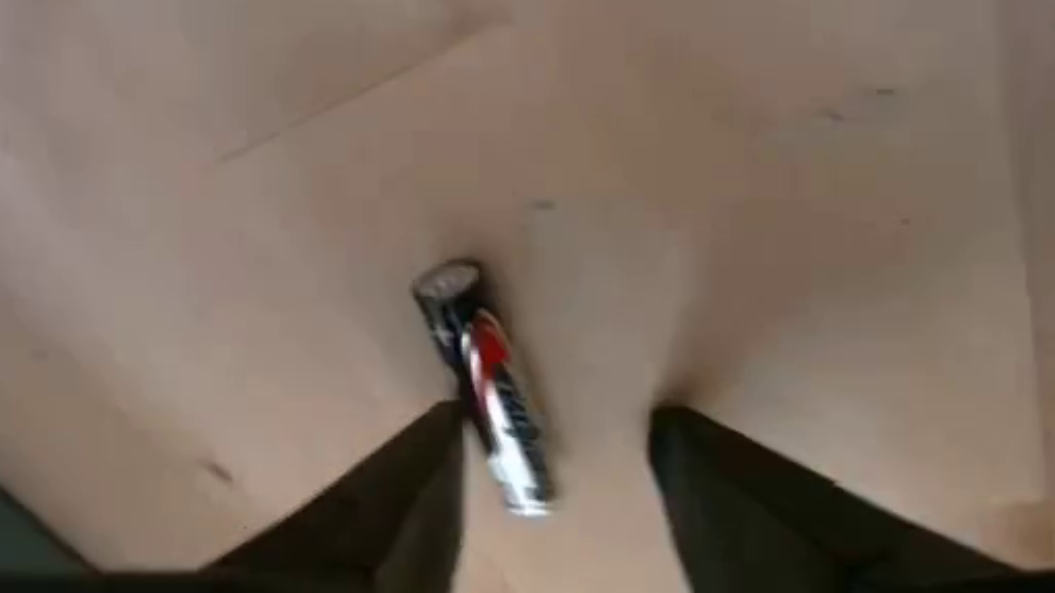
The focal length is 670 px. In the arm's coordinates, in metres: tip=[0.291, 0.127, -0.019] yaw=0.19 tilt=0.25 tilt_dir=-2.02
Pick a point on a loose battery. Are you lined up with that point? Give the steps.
Loose battery: at (486, 386)
Where the gripper would land: (579, 428)
Error right in the picture ≈ -0.011 m
Error up in the picture ≈ 0.022 m
Picture right, in the arm's axes = (cos(yaw), sin(yaw)) = (cos(0.19), sin(0.19)) = (0.982, 0.189)
Picture up, in the arm's axes = (-sin(yaw), cos(yaw)) = (-0.189, 0.982)
Move = error right × picture right + error up × picture up = -0.011 × (0.982, 0.189) + 0.022 × (-0.189, 0.982) = (-0.015, 0.020) m
New position = tip + move = (0.291, 0.127) + (-0.015, 0.020) = (0.276, 0.147) m
Length of the move = √((-0.015)² + 0.020²) = 0.025 m
Lined up (within 0.02 m)? 0.025 ≥ 0.02, so no
